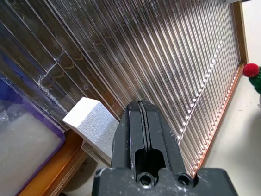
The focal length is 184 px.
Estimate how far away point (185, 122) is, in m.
0.216
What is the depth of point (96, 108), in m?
0.096
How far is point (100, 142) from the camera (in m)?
0.098
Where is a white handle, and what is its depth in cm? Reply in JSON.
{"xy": [90, 122], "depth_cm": 9.5}
